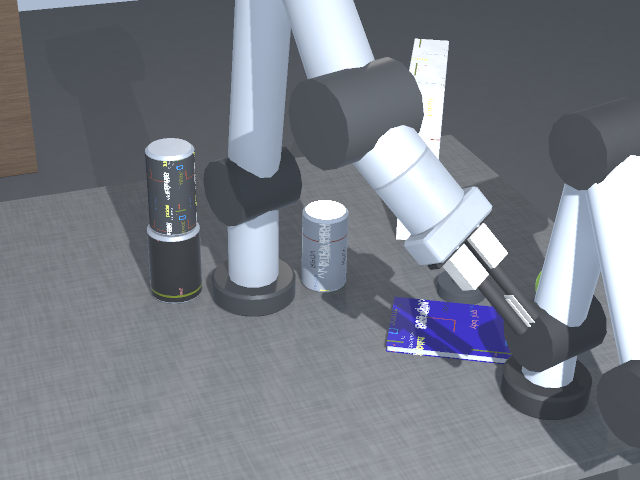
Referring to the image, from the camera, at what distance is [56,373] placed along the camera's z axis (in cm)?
139.1

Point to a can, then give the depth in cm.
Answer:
(175, 266), 150.1 cm

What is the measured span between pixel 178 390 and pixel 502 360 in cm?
42.8

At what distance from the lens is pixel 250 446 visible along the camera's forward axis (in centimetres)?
127.8

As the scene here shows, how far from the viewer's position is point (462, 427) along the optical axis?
51.84 inches

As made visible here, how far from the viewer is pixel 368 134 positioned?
103.3 centimetres

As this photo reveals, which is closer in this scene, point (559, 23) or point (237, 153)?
point (237, 153)

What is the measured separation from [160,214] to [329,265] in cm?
25.4

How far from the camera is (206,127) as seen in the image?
4.328 meters

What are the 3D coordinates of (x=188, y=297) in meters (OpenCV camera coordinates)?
(-0.187, 0.082, 1.534)

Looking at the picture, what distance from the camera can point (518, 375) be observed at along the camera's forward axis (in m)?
1.352

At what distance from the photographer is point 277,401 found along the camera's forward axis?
135.2 cm

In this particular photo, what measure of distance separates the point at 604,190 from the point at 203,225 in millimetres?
777

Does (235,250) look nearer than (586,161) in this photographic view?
No

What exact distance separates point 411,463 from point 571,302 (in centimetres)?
26.6

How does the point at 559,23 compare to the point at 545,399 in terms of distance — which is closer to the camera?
the point at 545,399

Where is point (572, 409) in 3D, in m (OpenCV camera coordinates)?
(0.311, 0.209, 1.326)

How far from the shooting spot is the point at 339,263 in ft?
5.092
